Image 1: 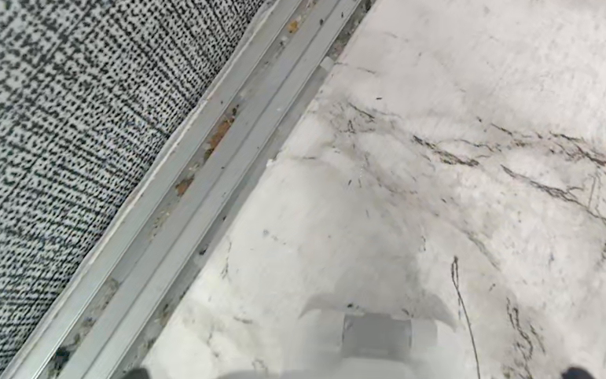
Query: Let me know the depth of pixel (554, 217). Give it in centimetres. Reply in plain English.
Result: Depth: 22.1 centimetres.
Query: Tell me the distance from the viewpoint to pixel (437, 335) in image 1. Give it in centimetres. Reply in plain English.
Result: Somewhere near 21.8 centimetres.
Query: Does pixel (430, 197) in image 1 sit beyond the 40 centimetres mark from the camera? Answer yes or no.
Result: No
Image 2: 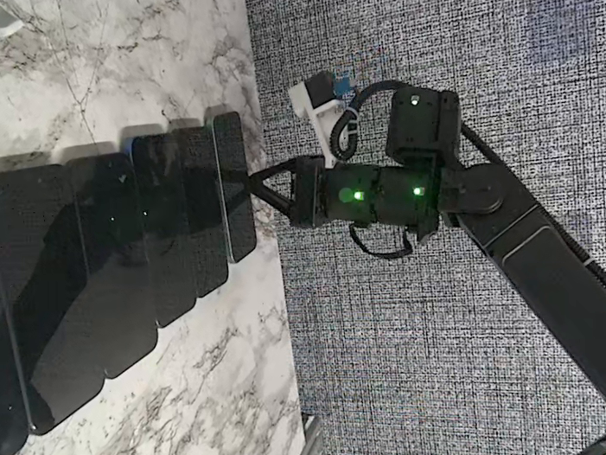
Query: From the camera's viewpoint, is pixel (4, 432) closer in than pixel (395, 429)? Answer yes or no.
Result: Yes
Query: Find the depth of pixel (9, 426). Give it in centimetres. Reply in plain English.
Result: Around 30.9 centimetres.
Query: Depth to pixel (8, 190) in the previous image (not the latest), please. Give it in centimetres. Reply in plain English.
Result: 22.4 centimetres.
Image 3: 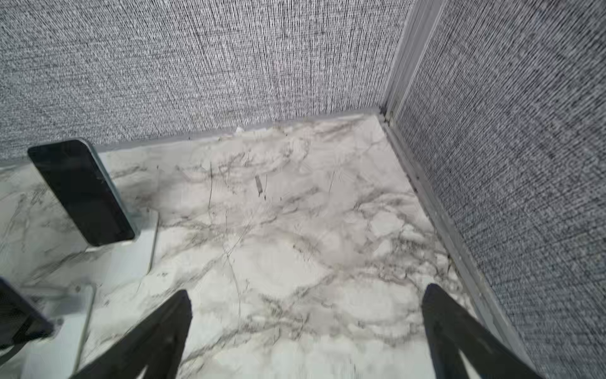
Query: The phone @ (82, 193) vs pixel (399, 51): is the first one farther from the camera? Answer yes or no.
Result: No
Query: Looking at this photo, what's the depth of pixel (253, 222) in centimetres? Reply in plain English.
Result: Approximately 37.7 centimetres.
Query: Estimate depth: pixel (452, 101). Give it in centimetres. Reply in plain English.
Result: 37.0 centimetres, roughly.
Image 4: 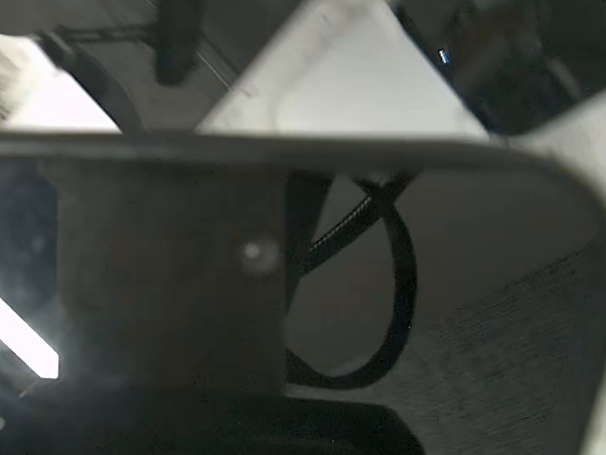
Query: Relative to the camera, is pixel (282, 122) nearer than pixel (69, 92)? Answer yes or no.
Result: No
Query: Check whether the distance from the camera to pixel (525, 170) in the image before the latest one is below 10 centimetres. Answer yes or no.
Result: No
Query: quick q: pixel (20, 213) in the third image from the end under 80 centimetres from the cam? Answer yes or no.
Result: Yes
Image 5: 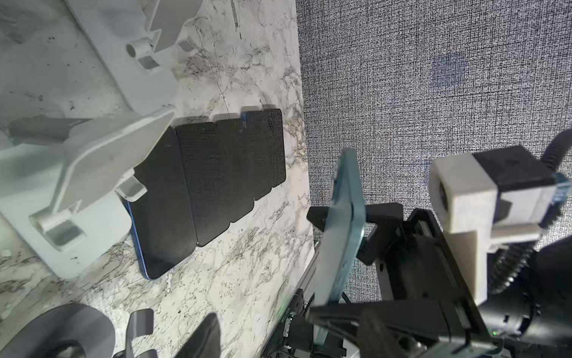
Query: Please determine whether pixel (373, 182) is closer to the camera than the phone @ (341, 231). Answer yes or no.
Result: No
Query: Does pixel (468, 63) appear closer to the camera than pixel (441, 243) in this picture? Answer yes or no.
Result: No
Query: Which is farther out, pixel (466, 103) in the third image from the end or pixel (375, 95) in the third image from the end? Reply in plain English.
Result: Pixel (375, 95) in the third image from the end is the more distant one.
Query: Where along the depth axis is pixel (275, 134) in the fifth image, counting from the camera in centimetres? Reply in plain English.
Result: Pixel (275, 134) in the fifth image sits about 51.8 centimetres away.
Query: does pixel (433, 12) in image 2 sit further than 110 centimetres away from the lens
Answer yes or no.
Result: No
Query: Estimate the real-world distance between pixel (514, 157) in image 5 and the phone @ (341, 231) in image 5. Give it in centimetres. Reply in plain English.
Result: Roughly 9.3 centimetres.
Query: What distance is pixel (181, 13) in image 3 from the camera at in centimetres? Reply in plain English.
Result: About 35.9 centimetres from the camera.
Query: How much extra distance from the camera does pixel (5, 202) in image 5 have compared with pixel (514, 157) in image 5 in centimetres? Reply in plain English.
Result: My estimate is 4.0 centimetres.
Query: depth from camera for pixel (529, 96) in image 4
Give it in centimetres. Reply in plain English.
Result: That's 23.4 centimetres.
